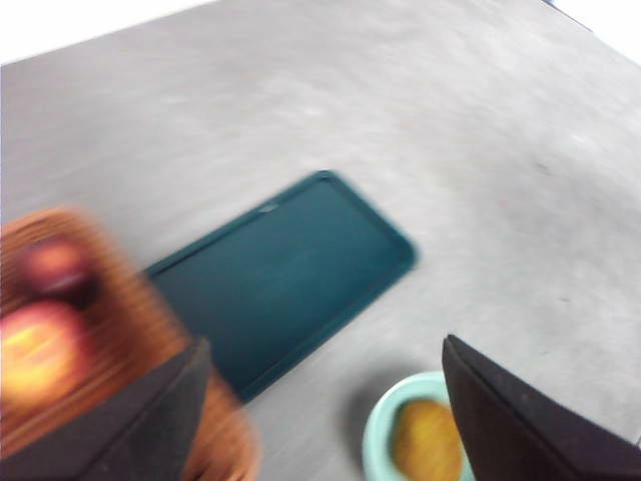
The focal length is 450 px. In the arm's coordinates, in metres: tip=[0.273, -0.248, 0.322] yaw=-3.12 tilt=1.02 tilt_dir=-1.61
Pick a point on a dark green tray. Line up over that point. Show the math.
Dark green tray: at (276, 280)
Where the gripper would land: below the picture
Offset right in the picture: about -0.026 m
Offset up in the picture: about 0.200 m
Picture right, in the arm's axes = (cos(yaw), sin(yaw)) = (cos(-3.12), sin(-3.12)) = (-1.000, -0.022)
Picture up, in the arm's axes = (-sin(yaw), cos(yaw)) = (0.022, -1.000)
Move = offset right * picture right + offset up * picture up = -0.026 * (-1.000, -0.022) + 0.200 * (0.022, -1.000) = (0.030, -0.199) m
Target = tip + move = (0.273, -0.248) + (0.030, -0.199) = (0.303, -0.447) m
Length of the move = sqrt(0.030^2 + (-0.199)^2) = 0.201 m
Lined up to begin with (within 0.02 m)? 0.201 >= 0.02, so no
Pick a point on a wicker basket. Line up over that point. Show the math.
Wicker basket: at (134, 331)
Where the gripper would land: below the picture
Offset right in the picture: about -0.142 m
Offset up in the picture: about 0.126 m
Picture right, in the arm's axes = (cos(yaw), sin(yaw)) = (cos(-3.12), sin(-3.12)) = (-1.000, -0.022)
Picture up, in the arm's axes = (-sin(yaw), cos(yaw)) = (0.022, -1.000)
Move = offset right * picture right + offset up * picture up = -0.142 * (-1.000, -0.022) + 0.126 * (0.022, -1.000) = (0.145, -0.123) m
Target = tip + move = (0.273, -0.248) + (0.145, -0.123) = (0.418, -0.371) m
Length of the move = sqrt(0.145^2 + (-0.123)^2) = 0.190 m
Lined up to begin with (within 0.02 m)? 0.190 >= 0.02, so no
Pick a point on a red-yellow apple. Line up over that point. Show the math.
Red-yellow apple: at (45, 346)
Where the gripper would land: below the picture
Offset right in the picture: about -0.183 m
Offset up in the picture: about 0.088 m
Picture right, in the arm's axes = (cos(yaw), sin(yaw)) = (cos(-3.12), sin(-3.12)) = (-1.000, -0.022)
Picture up, in the arm's axes = (-sin(yaw), cos(yaw)) = (0.022, -1.000)
Move = offset right * picture right + offset up * picture up = -0.183 * (-1.000, -0.022) + 0.088 * (0.022, -1.000) = (0.185, -0.084) m
Target = tip + move = (0.273, -0.248) + (0.185, -0.084) = (0.458, -0.332) m
Length of the move = sqrt(0.185^2 + (-0.084)^2) = 0.203 m
Lined up to begin with (within 0.02 m)? 0.203 >= 0.02, so no
